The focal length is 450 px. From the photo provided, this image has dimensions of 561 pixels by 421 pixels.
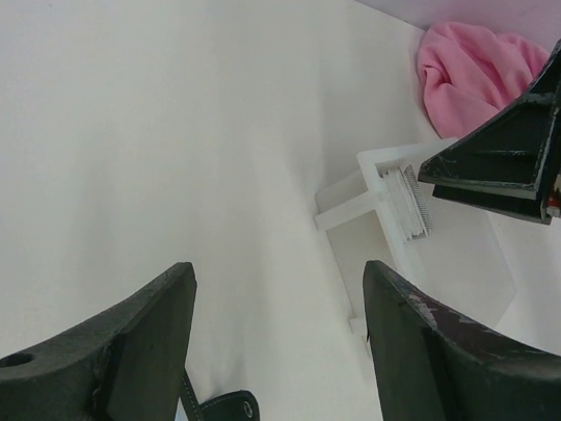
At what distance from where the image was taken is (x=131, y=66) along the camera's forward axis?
336 millimetres

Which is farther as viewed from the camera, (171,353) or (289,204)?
(289,204)

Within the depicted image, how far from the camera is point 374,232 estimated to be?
33.8 centimetres

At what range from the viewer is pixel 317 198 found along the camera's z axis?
38.6 cm

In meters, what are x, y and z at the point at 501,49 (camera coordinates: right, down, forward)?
(0.231, -0.168, 0.466)

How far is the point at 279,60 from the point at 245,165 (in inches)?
4.65

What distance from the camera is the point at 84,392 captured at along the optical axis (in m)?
0.07

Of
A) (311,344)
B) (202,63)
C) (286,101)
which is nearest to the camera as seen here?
(311,344)

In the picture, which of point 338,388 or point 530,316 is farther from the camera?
point 530,316

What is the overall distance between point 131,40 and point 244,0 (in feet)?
0.41

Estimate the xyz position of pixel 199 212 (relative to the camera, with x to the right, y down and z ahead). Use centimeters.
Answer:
(-5.9, 0.2, 33.0)

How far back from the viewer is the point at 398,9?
1.696ft

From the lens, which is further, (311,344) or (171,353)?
(311,344)

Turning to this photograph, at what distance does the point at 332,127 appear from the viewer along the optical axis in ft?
1.40

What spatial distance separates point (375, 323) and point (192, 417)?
19.2 cm

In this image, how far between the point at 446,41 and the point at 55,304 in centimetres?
46.1

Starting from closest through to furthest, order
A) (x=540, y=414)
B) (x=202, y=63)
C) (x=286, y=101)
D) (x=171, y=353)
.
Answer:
(x=540, y=414) → (x=171, y=353) → (x=202, y=63) → (x=286, y=101)

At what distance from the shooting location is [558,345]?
0.51m

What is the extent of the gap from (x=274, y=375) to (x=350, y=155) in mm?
212

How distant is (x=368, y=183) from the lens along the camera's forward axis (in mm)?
323

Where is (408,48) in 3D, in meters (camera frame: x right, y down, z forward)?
(0.150, -0.190, 0.525)

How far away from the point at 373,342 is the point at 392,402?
0.02m

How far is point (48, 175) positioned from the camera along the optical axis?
284 mm
